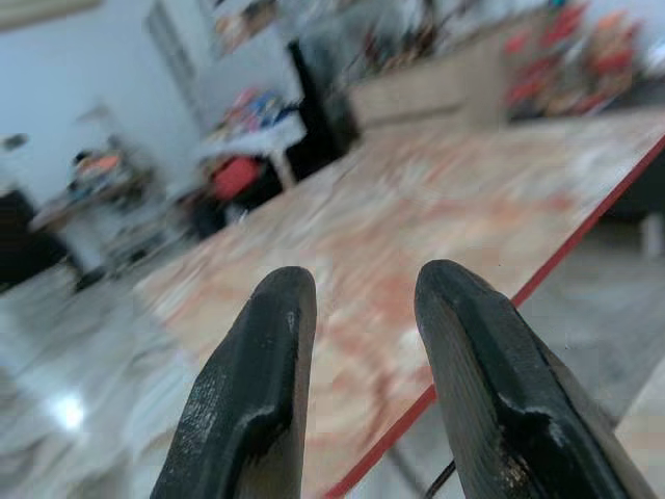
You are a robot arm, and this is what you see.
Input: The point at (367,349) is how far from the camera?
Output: Approximately 48.1 cm
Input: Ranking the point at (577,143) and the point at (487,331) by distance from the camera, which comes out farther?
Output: The point at (577,143)
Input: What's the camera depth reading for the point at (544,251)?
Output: Approximately 53.1 cm
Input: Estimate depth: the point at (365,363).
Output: Approximately 46.1 cm
